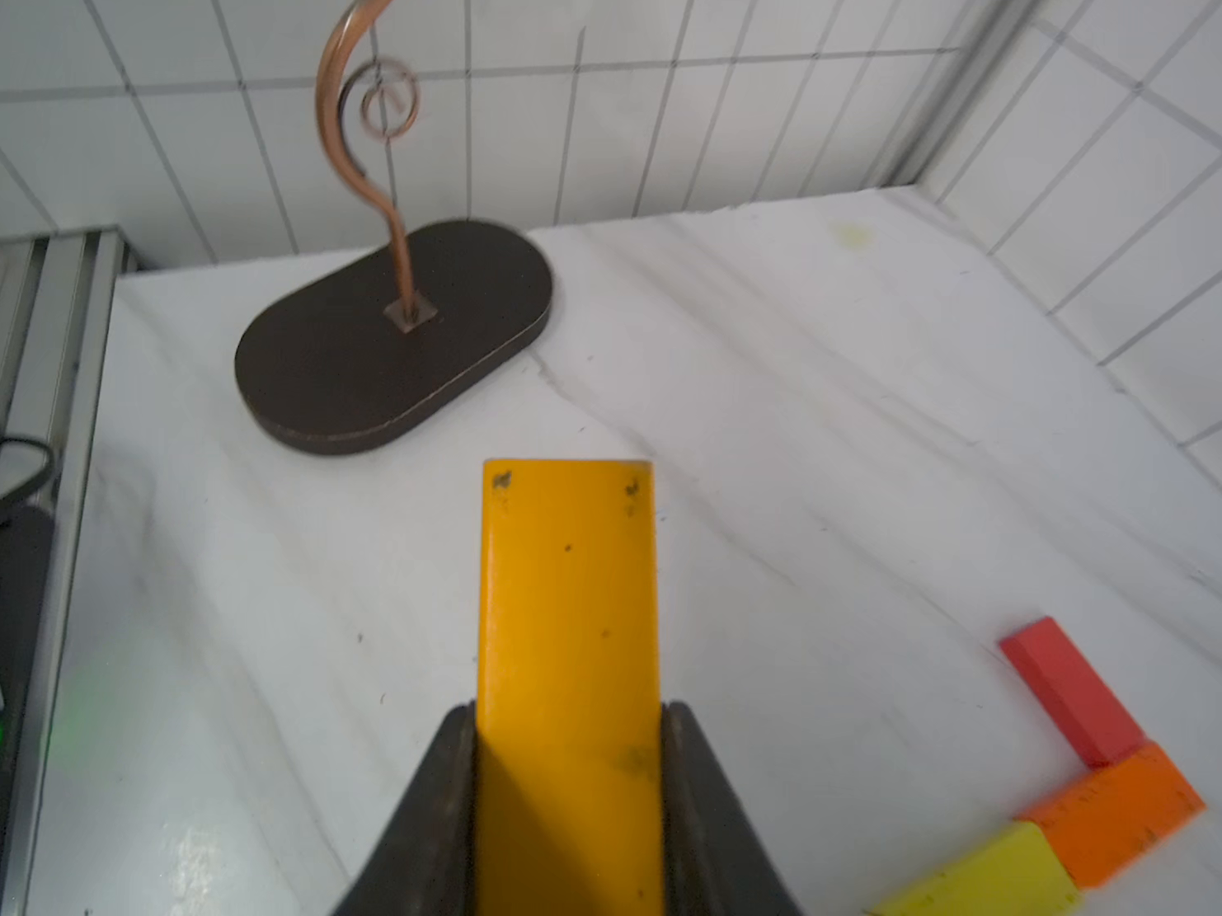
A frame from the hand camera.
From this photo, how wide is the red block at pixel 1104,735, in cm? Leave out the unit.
3.1
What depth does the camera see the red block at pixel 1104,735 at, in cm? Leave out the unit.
27.0
